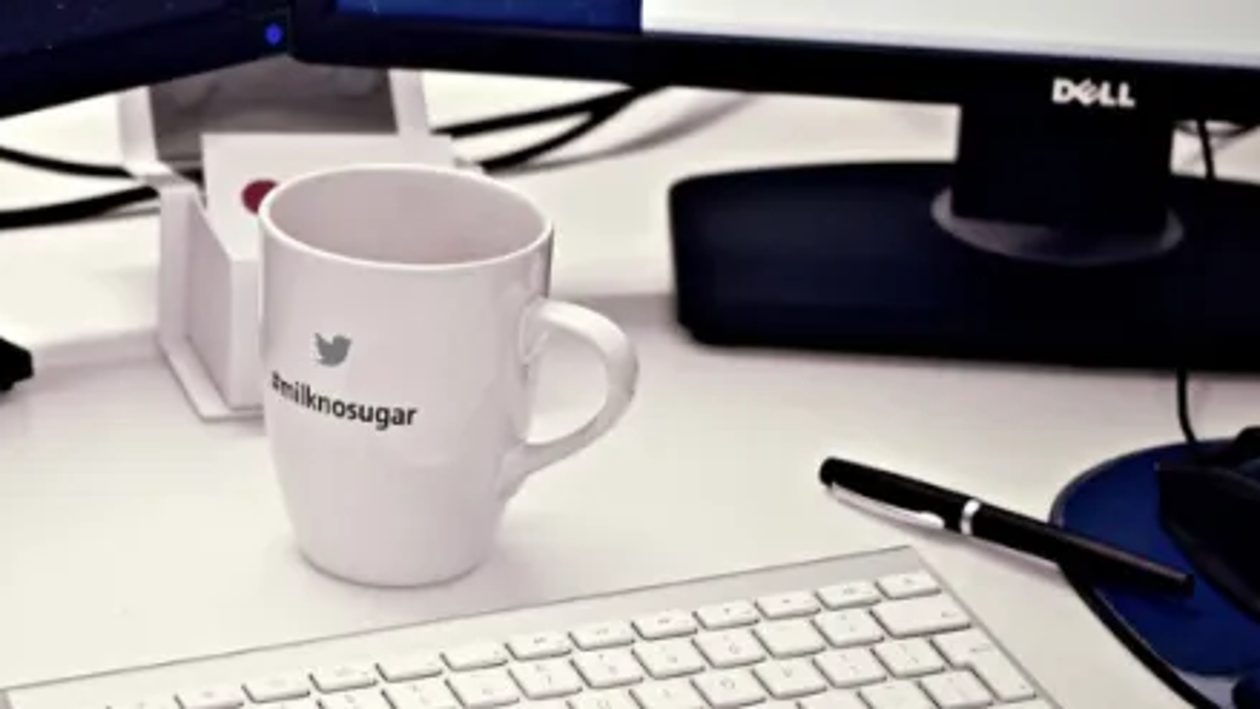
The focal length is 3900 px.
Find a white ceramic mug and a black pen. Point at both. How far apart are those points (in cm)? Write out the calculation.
White ceramic mug: pixel (411, 365), depth ~ 95.3 cm
Black pen: pixel (1000, 526), depth ~ 102.3 cm
Offset in the image plane ~ 16.4 cm
Depth offset = 102.3 - 95.3 = 7.0 cm
Distance = sqrt(offset in the image plane**2 + depth offset**2) = sqrt(16.4**2 + 7.0**2) = 17.8 cm
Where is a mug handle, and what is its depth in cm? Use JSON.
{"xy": [615, 383], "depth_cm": 97.1}
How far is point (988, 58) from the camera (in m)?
1.112
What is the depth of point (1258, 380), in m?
1.117
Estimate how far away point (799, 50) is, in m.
1.119
